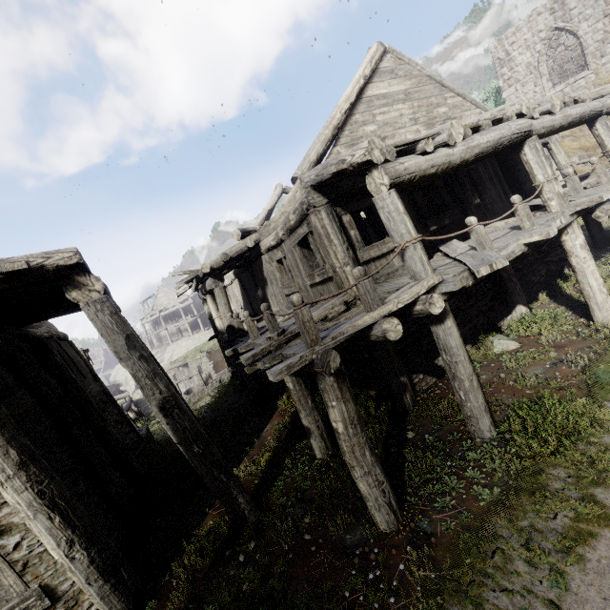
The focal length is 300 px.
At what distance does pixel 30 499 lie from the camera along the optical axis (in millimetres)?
4219

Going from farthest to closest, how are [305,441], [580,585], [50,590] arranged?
[305,441] > [50,590] > [580,585]

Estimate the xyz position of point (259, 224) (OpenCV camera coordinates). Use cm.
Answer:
(-245, -437, 1653)

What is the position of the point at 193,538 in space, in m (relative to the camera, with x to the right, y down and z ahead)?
(-2.08, 4.37, 5.71)

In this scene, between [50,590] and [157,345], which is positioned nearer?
[50,590]

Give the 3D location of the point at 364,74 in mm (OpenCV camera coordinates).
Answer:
(1634, -6315, 8367)

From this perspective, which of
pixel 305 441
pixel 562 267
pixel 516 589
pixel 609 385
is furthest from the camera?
pixel 562 267

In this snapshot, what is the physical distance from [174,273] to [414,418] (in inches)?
362

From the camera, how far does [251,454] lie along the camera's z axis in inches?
310

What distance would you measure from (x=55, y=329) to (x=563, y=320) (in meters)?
16.6

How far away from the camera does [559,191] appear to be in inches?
273

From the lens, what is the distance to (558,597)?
2.88 m

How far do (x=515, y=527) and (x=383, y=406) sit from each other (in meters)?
4.10

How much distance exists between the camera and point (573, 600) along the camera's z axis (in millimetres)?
2801

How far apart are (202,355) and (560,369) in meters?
25.1

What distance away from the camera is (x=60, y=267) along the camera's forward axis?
191 inches

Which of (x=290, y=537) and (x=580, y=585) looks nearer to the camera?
(x=580, y=585)

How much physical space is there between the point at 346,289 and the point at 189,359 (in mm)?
26595

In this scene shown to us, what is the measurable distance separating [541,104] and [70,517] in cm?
1314

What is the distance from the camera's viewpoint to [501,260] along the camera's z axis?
4.81 m

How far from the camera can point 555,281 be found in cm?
1024

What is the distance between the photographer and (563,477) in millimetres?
3947

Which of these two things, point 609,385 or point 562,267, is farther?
point 562,267
